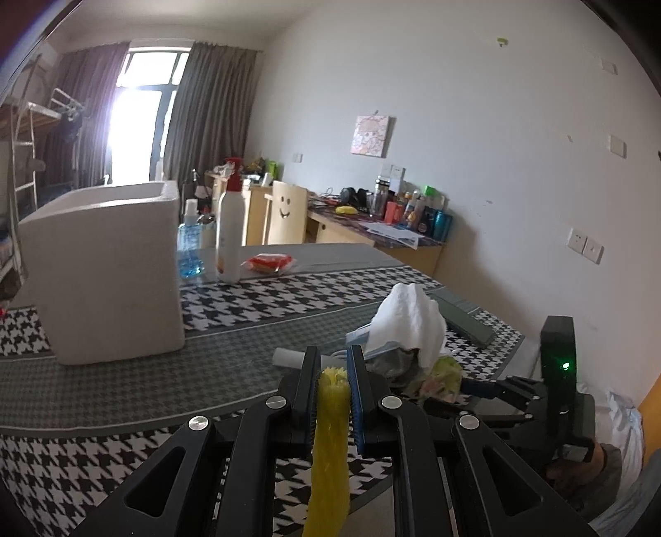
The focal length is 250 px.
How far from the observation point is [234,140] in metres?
3.07

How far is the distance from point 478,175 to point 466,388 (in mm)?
1189

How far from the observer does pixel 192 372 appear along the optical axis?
220mm

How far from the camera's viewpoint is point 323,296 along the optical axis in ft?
1.39

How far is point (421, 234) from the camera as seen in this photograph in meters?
1.21

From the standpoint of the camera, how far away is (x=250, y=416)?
69 mm

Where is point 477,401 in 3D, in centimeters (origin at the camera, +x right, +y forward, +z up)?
(18.0, 25.6, -14.0)

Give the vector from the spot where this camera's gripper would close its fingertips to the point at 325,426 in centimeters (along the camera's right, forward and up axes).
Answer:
(-0.2, -3.8, -2.1)

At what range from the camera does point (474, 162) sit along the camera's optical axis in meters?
1.03

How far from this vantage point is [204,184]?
279.5cm

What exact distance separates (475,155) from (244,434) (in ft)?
4.62

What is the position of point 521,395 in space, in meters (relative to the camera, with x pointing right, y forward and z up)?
(0.186, 0.184, -0.106)

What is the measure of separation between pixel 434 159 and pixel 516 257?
0.68m

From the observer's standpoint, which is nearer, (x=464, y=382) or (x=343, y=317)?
(x=464, y=382)

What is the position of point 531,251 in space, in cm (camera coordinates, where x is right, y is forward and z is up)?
(90.9, 89.8, 16.9)

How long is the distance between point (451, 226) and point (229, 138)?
3354mm

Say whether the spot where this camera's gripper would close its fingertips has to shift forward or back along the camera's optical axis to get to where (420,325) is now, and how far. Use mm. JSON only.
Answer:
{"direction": "forward", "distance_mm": 107}

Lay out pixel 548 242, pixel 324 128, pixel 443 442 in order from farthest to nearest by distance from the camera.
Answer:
pixel 324 128 → pixel 548 242 → pixel 443 442

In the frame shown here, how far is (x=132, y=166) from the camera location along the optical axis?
2423 mm

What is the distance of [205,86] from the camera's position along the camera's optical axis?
7.786ft

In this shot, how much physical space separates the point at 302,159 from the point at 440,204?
1.45m

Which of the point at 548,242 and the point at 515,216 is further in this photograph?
the point at 515,216

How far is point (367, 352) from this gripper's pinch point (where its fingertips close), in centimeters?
10.6

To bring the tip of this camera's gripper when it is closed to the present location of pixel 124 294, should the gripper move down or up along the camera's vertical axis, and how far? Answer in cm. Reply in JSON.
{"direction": "up", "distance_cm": 2.9}

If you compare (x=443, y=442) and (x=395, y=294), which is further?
(x=395, y=294)

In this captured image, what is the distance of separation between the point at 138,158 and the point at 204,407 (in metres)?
3.92

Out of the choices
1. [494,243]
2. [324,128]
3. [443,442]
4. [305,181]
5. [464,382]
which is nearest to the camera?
[443,442]
